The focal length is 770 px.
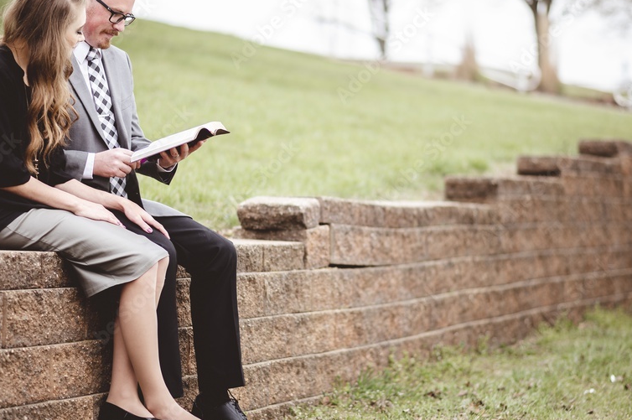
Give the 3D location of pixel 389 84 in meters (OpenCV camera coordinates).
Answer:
(1.65, -2.84, 17.23)

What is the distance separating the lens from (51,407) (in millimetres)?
3345

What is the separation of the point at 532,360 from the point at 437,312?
98cm

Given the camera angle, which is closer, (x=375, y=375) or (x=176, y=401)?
(x=176, y=401)

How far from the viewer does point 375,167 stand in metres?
8.11

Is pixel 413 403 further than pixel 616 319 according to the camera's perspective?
No

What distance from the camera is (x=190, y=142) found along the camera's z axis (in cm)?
358

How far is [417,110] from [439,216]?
7.55 meters

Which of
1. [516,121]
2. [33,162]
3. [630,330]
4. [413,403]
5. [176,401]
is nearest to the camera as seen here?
[33,162]

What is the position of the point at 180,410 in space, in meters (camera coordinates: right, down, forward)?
(-0.61, 0.91, 3.51)

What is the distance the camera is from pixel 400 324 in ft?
18.7

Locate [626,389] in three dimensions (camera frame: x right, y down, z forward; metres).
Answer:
(2.19, 1.27, 5.43)

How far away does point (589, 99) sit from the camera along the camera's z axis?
22.1 m

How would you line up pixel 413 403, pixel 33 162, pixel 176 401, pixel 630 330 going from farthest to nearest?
pixel 630 330
pixel 413 403
pixel 176 401
pixel 33 162

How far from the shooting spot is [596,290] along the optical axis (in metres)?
8.32

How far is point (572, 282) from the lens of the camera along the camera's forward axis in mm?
7935

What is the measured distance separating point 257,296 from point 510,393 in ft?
6.54

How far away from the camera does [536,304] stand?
741 centimetres

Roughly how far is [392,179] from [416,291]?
203 centimetres

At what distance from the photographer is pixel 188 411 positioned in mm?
3966

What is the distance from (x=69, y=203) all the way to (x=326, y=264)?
81.2 inches

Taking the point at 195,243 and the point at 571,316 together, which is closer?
the point at 195,243

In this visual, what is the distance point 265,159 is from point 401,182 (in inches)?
54.3
